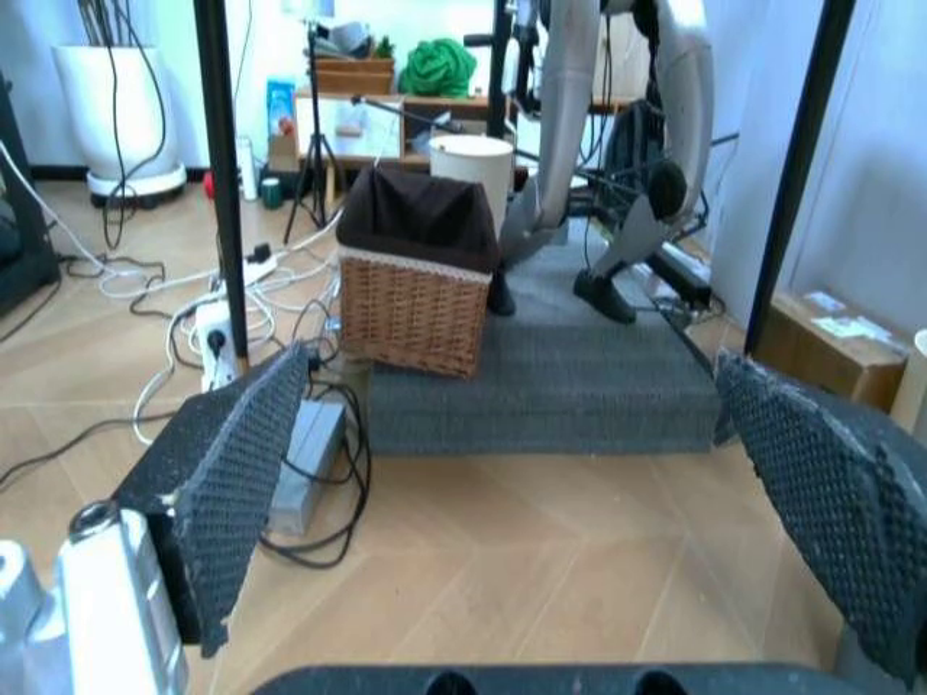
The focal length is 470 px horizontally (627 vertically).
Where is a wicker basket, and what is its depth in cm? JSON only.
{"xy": [413, 312], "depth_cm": 94.9}
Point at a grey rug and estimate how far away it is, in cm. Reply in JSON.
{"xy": [571, 382], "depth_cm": 101.5}
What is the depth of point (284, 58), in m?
2.328
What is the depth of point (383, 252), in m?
0.899
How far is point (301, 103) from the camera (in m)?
2.140
